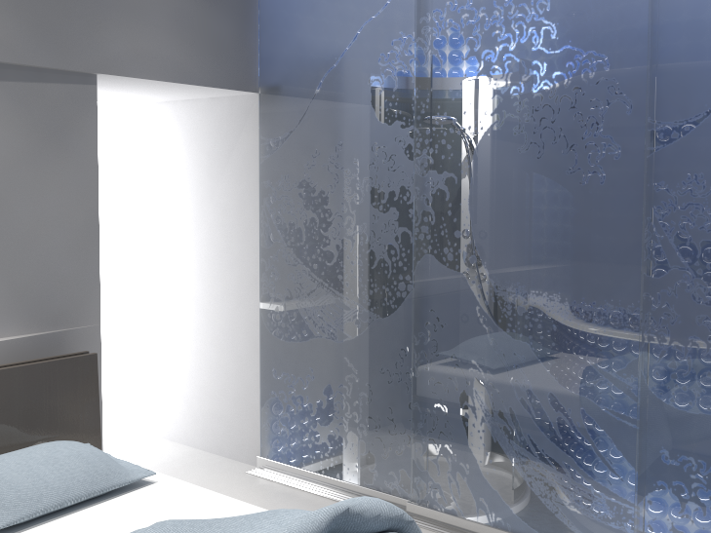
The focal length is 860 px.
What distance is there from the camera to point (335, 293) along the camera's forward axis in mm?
4227

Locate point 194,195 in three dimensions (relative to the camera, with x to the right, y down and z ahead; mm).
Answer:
(-908, -403, 4904)

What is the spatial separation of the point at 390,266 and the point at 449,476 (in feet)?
3.20

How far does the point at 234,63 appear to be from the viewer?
172 inches

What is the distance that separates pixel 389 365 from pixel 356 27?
1590 millimetres

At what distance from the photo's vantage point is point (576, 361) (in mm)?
3390

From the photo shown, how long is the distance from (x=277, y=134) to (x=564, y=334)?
184cm

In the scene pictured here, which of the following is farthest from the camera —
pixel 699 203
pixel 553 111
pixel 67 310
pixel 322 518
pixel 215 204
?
pixel 215 204

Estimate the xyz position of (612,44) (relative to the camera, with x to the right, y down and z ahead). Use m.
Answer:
(0.97, -0.83, 3.20)

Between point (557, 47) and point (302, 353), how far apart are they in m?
1.98

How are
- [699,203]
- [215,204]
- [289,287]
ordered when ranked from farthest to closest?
[215,204] → [289,287] → [699,203]

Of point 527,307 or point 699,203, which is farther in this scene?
point 527,307

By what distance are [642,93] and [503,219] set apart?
754 mm

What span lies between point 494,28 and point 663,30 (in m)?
0.72

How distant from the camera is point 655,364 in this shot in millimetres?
3158

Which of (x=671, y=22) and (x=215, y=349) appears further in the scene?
(x=215, y=349)

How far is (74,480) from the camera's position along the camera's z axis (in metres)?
2.99

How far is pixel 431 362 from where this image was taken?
152 inches

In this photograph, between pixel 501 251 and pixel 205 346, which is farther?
pixel 205 346

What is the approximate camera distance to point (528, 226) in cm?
349

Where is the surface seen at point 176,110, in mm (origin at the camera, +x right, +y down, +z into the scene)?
(-1026, -893, 4958)

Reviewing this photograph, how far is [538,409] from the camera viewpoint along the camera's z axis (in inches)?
138

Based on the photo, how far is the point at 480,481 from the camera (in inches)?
147
